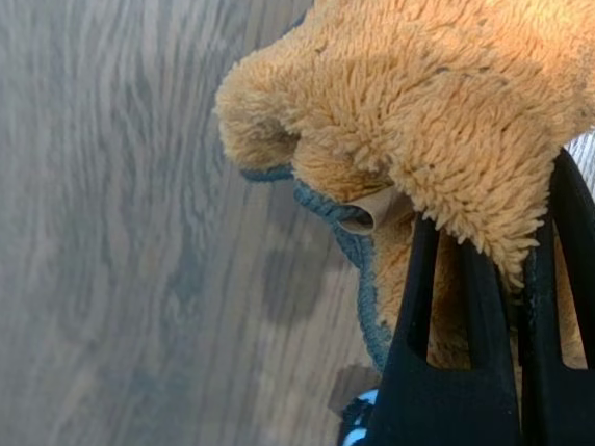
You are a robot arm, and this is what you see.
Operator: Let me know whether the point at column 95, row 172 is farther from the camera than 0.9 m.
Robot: No.
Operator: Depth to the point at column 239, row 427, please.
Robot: 0.399 m.
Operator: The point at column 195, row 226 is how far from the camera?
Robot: 0.372 m.
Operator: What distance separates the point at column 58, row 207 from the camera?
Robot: 0.380 m.
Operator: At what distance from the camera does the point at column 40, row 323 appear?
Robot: 0.399 m.
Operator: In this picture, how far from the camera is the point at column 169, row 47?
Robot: 0.349 m.
